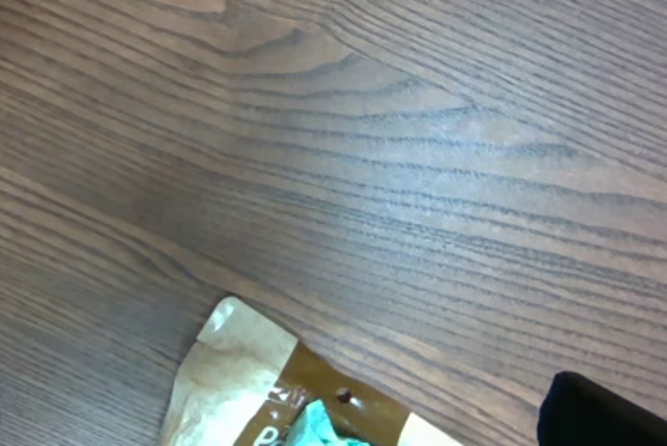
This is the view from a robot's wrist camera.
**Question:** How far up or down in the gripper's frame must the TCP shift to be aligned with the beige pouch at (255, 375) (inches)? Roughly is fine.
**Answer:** Move 5 inches down.

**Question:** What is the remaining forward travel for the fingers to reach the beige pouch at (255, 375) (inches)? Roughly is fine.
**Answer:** The beige pouch at (255, 375): 5 inches.

